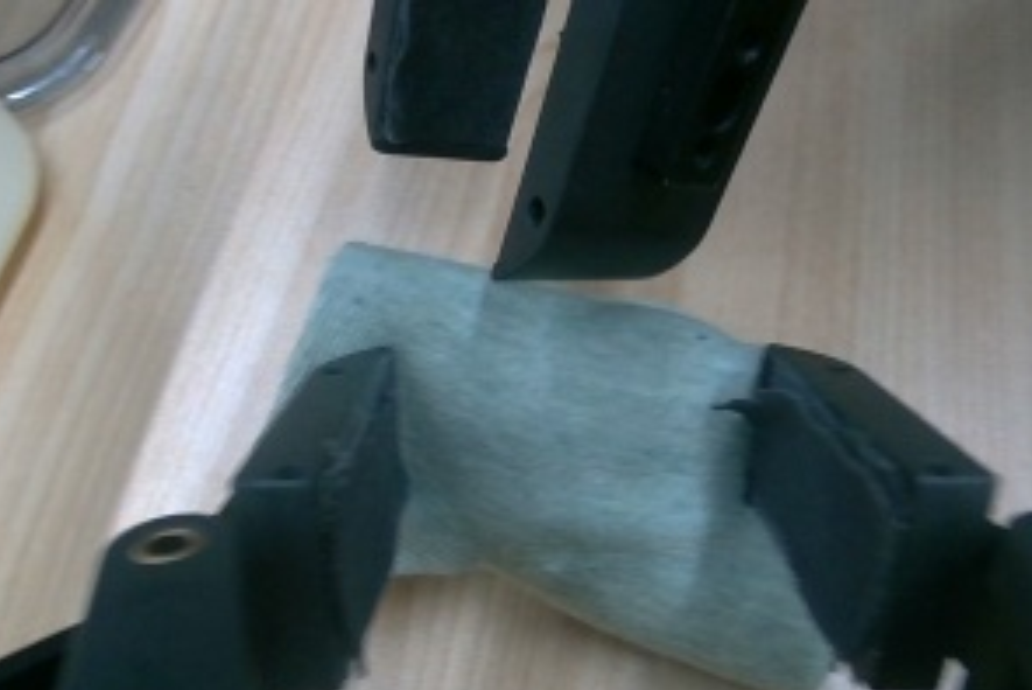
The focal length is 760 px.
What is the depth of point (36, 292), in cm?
15.7
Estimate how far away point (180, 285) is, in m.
0.155
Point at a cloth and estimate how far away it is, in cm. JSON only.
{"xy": [571, 450], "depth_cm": 10.7}
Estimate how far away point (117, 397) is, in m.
0.146
